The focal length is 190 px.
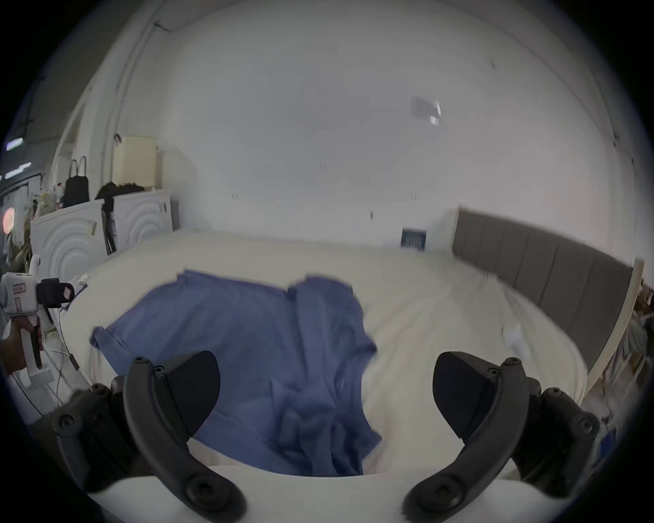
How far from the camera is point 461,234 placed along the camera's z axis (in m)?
1.018

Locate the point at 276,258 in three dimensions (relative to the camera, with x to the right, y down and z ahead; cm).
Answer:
(-22.6, -1.5, 83.5)

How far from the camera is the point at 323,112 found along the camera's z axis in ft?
3.380

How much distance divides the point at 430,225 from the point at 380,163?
21.17 inches

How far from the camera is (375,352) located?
1.185ft

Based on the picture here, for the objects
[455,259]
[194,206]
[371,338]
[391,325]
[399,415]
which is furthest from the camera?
[194,206]

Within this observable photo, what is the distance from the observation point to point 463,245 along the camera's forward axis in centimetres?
98.6

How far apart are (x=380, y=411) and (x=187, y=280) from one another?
653 mm

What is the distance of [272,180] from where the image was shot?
121.7 centimetres

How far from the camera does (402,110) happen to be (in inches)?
38.24

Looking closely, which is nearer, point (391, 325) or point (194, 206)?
point (391, 325)

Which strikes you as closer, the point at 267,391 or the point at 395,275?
the point at 267,391

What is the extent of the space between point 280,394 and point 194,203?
5.419ft

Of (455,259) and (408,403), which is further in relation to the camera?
(455,259)

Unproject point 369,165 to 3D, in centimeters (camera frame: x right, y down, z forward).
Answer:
(26.9, -62.0, 112.9)

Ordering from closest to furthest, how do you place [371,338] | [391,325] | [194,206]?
[371,338]
[391,325]
[194,206]

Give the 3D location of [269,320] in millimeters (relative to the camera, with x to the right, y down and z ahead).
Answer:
(-137, 140, 435)

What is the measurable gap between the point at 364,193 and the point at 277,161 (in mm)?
621

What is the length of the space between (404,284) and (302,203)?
34.30 inches

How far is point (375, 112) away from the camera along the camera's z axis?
39.34 inches

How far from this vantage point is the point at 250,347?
344 millimetres

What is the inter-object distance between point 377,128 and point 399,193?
46.1 centimetres

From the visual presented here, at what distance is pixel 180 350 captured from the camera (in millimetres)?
289
